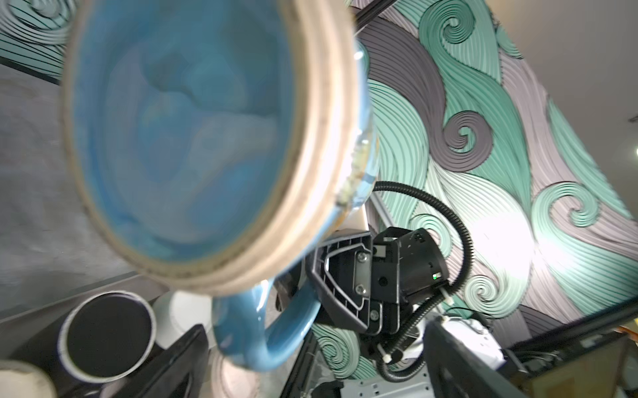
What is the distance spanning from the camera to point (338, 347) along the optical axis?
753 mm

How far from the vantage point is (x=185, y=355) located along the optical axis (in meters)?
0.078

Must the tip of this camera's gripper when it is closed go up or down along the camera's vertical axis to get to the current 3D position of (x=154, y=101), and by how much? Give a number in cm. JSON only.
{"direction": "up", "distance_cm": 7.3}

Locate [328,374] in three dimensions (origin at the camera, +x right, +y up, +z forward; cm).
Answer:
(4.6, -50.6, 71.3)

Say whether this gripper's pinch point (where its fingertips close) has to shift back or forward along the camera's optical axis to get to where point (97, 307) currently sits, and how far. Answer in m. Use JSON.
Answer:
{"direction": "forward", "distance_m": 0.123}

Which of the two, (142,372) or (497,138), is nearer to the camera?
(142,372)

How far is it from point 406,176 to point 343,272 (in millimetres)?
614

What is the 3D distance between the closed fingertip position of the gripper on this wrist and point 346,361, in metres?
0.792

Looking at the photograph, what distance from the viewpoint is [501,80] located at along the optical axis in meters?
0.638

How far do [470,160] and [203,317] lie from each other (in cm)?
75.2

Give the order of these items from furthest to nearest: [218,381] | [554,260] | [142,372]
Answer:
[554,260] → [218,381] → [142,372]

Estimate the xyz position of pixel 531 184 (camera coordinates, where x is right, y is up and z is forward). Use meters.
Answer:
(0.606, 0.053, 0.625)

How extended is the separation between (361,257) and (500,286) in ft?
2.364

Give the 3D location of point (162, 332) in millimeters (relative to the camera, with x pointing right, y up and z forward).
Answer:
(-180, -142, 266)

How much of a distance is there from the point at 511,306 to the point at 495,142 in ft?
1.457

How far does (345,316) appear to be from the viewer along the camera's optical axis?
142 mm

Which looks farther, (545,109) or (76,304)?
(545,109)

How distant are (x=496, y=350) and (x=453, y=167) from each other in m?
0.503

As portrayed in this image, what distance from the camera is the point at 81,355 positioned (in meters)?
0.191

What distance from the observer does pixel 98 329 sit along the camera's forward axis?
0.688 ft

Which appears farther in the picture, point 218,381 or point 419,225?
point 419,225

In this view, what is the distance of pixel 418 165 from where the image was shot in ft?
2.250

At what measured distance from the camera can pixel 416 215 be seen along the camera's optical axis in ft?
2.233

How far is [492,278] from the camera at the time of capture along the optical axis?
25.53 inches

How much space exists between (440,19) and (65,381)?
99.7 centimetres

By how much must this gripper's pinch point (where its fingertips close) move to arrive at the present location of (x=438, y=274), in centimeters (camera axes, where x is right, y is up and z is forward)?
(11.0, -0.6, 10.3)

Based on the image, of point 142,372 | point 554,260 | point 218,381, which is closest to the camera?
point 142,372
